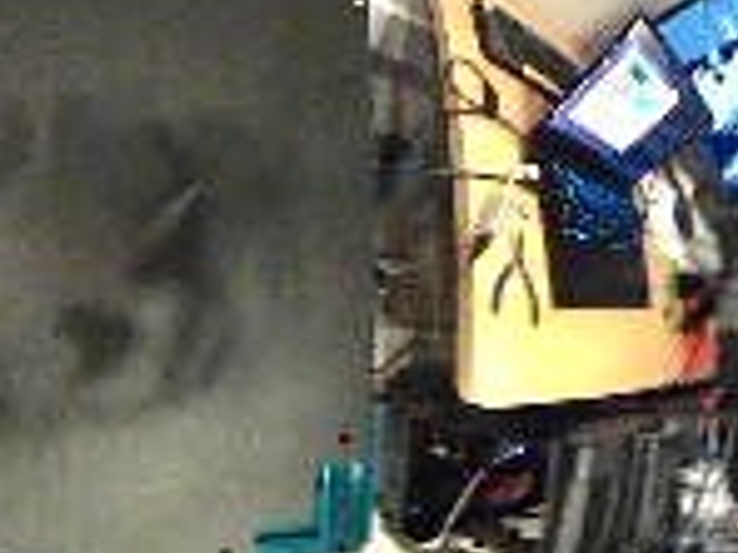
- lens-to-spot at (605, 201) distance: 65.1 cm
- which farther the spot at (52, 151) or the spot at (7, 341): the spot at (52, 151)
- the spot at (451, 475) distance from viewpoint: 111.9 cm
